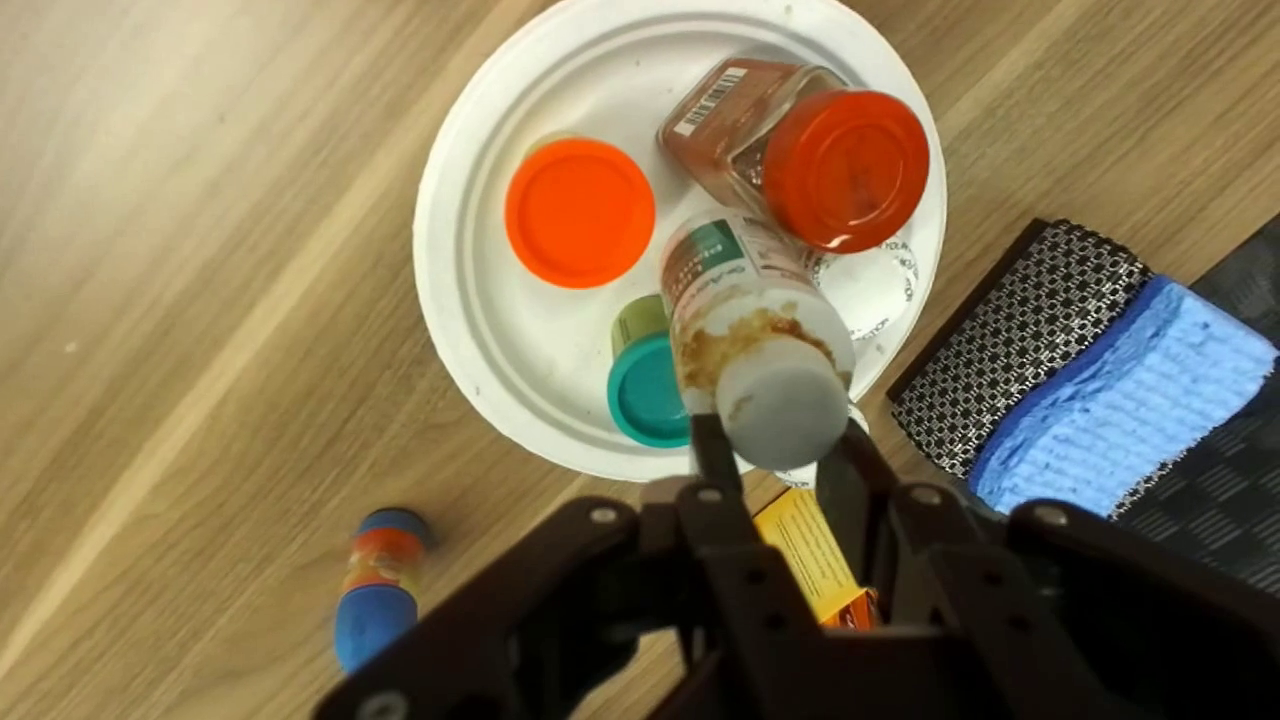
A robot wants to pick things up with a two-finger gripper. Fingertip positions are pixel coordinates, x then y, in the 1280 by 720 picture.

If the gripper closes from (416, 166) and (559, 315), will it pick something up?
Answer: No

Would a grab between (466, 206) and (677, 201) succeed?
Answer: No

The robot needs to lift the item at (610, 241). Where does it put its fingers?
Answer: [[572, 63], [573, 303]]

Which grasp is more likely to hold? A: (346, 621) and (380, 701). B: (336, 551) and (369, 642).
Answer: B

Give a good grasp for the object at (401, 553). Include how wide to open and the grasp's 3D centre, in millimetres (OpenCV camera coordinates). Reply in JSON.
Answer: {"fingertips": [[299, 622], [461, 580]], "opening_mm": 72, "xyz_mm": [-115, 104, 321]}

